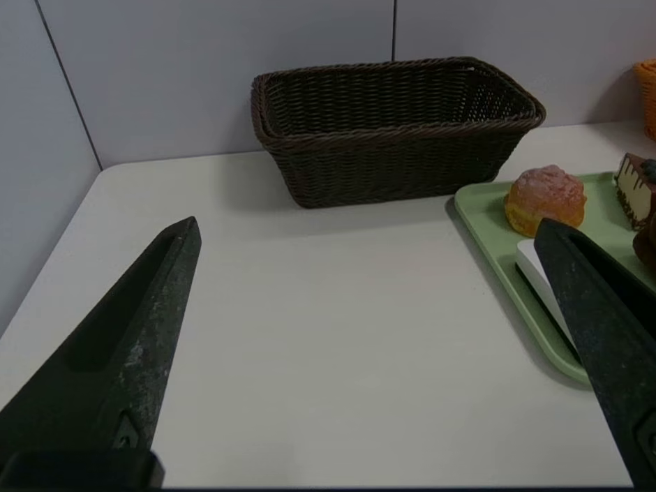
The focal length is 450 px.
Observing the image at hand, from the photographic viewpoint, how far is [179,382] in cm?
33.0

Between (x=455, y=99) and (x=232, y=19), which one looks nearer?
(x=232, y=19)

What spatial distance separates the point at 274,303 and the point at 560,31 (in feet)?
1.66

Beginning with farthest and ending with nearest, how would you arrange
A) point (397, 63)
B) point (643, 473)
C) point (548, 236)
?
1. point (397, 63)
2. point (548, 236)
3. point (643, 473)

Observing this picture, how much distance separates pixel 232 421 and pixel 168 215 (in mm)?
279

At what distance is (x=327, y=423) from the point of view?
299mm

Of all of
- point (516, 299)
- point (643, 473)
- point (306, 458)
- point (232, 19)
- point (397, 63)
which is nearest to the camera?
point (643, 473)

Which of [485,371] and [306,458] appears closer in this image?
[306,458]

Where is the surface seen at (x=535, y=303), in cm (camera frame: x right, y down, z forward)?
(17.1, 4.8, 37.0)

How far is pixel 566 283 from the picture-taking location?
0.347 ft

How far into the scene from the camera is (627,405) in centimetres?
8.3

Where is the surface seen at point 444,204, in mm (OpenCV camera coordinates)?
(128, -46, 495)

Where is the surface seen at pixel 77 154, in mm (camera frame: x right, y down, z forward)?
(-312, -114, 556)

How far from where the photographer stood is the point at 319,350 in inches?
13.66

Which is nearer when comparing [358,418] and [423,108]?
[358,418]

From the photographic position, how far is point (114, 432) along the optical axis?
0.07 metres

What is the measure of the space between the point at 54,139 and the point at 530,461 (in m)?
0.55

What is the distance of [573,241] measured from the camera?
0.349 ft

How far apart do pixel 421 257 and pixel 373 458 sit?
0.20m

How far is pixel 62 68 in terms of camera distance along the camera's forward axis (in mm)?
535

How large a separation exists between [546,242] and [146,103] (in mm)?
566

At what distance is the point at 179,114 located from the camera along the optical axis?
1.914ft

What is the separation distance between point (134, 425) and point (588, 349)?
9.2 centimetres
